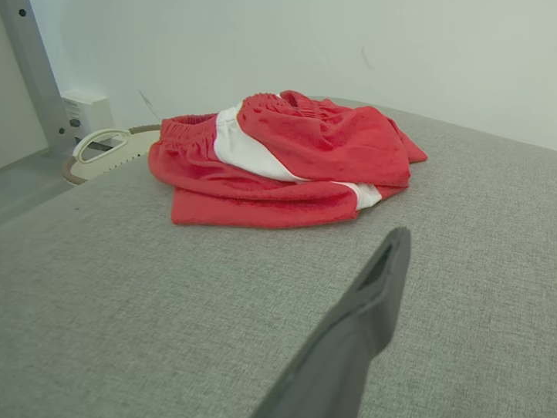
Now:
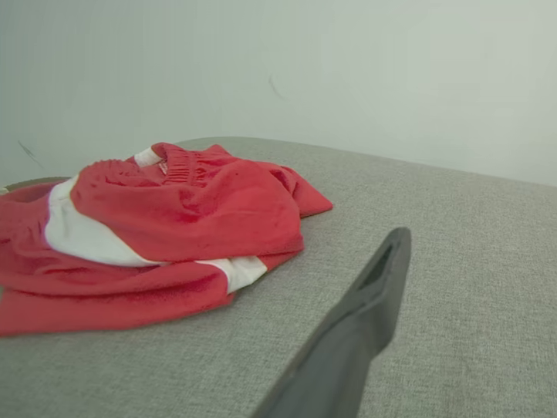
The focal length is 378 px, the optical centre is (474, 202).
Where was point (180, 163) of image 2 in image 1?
[308, 107]
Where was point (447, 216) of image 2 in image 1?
[524, 177]
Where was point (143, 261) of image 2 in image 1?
[291, 176]
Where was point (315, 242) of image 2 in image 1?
[415, 184]
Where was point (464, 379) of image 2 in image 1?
[545, 301]
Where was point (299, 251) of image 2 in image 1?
[405, 188]
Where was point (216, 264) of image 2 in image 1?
[347, 185]
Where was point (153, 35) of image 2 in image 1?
[264, 1]
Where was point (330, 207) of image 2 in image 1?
[425, 158]
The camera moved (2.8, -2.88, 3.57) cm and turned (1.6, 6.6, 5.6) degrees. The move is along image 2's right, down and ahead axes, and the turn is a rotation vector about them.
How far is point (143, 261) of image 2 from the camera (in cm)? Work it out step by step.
Same point in image 1: (291, 176)
Lens distortion: too large to triangulate
Depth ~ 19.4 cm
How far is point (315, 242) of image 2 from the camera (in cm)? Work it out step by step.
Same point in image 1: (415, 184)
Lens distortion: small
Without the rotation = (415, 184) rotated by (-1.6, -6.6, -5.6) degrees = (368, 202)
Shift in x = 368 - 315 = 53 px
Pixels from centre = 368 - 474 = -106 px
Depth = (focal length * move right - pixels from centre * move ahead) / shift = (378 * 2.8 - (-106) * 3.57) / 53 = (1058.4 - (-378.42)) / 53 = 1436.82 / 53 = 27.1 cm
